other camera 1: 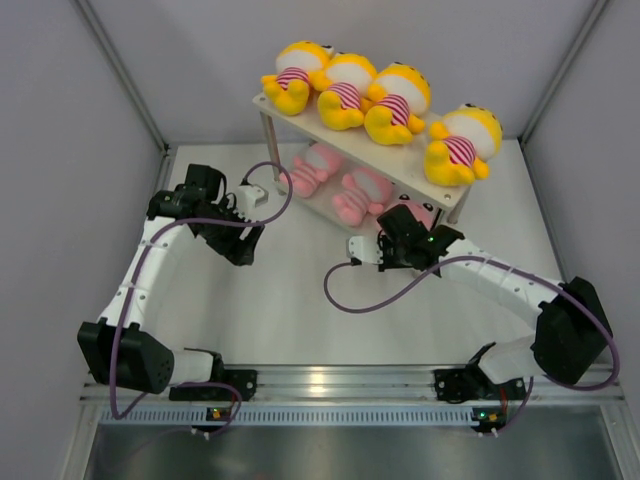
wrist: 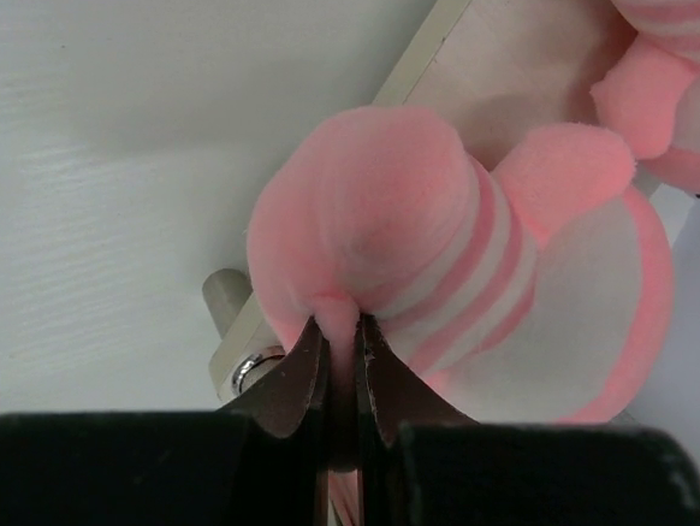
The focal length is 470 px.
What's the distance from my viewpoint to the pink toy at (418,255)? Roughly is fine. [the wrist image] around 13 cm
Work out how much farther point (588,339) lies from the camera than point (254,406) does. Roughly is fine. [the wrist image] around 8 cm
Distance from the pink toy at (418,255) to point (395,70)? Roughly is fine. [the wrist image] around 7 cm
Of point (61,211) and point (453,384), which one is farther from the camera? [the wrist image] point (61,211)
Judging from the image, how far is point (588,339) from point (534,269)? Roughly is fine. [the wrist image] around 3 cm
